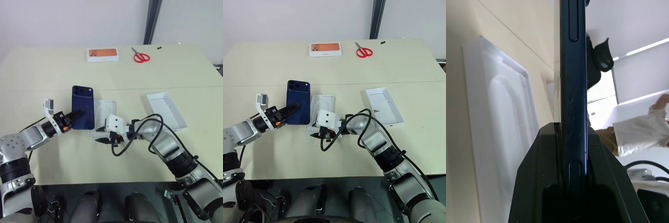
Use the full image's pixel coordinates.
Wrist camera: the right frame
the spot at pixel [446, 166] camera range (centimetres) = 11.6
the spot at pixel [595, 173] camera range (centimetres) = 6.2
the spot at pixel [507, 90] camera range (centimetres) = 22.2
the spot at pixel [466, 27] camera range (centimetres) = 18.4
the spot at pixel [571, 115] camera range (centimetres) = 6.3
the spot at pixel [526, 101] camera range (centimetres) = 25.4
